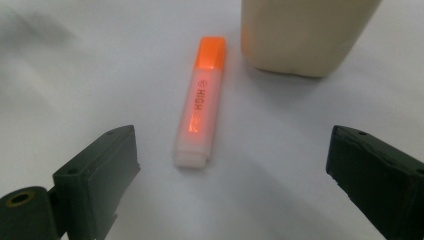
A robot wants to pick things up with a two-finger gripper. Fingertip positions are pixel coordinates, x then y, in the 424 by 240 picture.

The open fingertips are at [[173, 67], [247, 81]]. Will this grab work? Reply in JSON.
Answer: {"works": true}

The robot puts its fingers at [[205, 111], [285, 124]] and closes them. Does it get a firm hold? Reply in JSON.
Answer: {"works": false, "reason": "finger_hits_object"}

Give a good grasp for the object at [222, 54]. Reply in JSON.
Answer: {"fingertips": [[176, 94], [234, 97]]}

